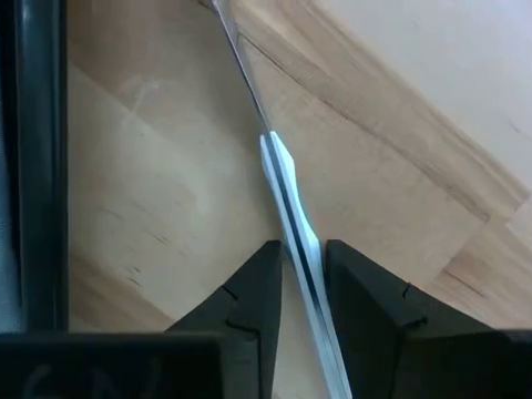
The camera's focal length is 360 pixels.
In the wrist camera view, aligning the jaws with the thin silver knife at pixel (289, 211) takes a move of 0.7 centimetres to the left and 1.5 centimetres up.
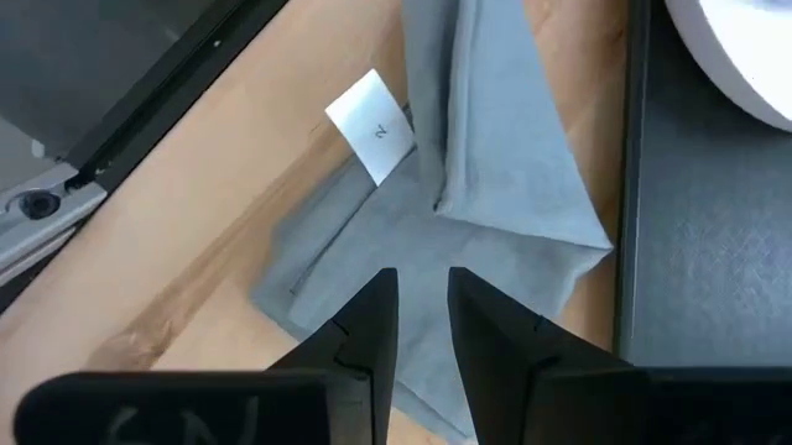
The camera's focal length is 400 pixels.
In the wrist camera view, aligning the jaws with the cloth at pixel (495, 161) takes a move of 3.6 centimetres to the right and 1.6 centimetres up.
